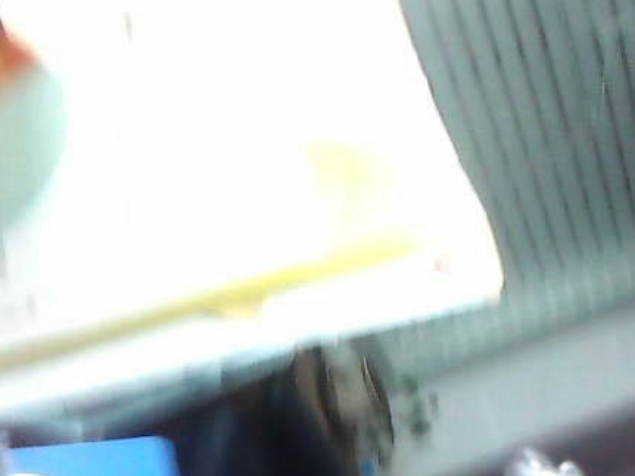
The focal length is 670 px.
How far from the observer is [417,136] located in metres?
0.349

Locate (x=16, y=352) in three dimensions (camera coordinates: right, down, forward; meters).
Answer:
(-0.131, 0.050, 0.297)

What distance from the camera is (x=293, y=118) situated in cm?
35.2

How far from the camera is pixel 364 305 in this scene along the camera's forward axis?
306 millimetres

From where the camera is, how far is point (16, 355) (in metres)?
0.297

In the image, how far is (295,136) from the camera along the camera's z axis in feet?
1.136

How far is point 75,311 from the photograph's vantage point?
11.83 inches

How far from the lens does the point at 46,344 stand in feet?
0.976

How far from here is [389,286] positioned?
30.9cm

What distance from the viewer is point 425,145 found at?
347 mm
